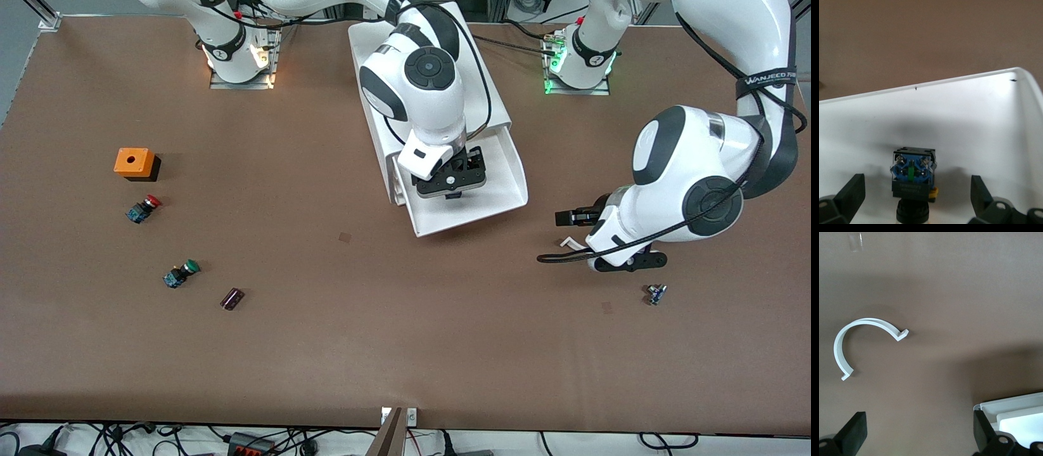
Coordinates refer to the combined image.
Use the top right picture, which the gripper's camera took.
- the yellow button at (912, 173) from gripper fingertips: 1.9 centimetres
